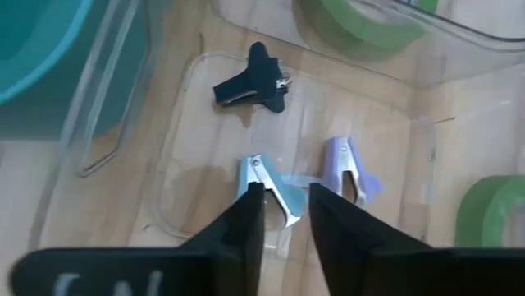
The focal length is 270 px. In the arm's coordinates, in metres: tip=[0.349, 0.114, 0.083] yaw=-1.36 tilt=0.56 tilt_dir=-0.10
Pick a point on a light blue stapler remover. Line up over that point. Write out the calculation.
Light blue stapler remover: at (257, 171)
Going straight down, the gripper lands at: (255, 198)
Gap right in the picture ≈ -0.001 m
Gap up in the picture ≈ 0.019 m
Picture right, in the arm's axes = (cos(yaw), sin(yaw)) = (cos(-1.36), sin(-1.36)) = (0.209, -0.978)
Picture up, in the arm's axes = (-sin(yaw), cos(yaw)) = (0.978, 0.209)
Move = gap right * picture right + gap up * picture up = -0.001 * (0.209, -0.978) + 0.019 * (0.978, 0.209) = (0.018, 0.005) m
Target = tip + move = (0.349, 0.114) + (0.018, 0.005) = (0.367, 0.119) m
Length of the move = sqrt(0.018^2 + 0.005^2) = 0.019 m
Lined up already (within 0.02 m)? 0.019 < 0.02, so yes
